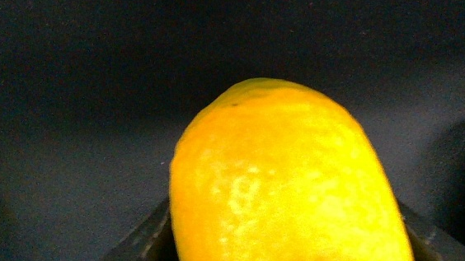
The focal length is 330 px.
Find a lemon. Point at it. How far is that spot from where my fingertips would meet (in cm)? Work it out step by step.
Where the fingertips would meet: at (276, 203), depth ≈ 10.0 cm
Lemon: at (292, 208), depth ≈ 6.3 cm
Forward = object depth - fingertip depth = 6.3 - 10.0 = -3.7 cm
Right of the fingertips ≈ 0.0 cm
Down from the fingertips ≈ -0.7 cm
Straight-line distance = sqrt(forward^2 + right^2 + down^2) = sqrt((-3.7)^2 + 0.0^2 + (-0.7)^2) = 3.8 cm
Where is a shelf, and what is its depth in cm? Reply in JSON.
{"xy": [235, 10], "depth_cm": 13.2}
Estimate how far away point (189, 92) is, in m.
0.127
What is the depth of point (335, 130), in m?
0.070
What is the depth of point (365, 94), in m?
0.128
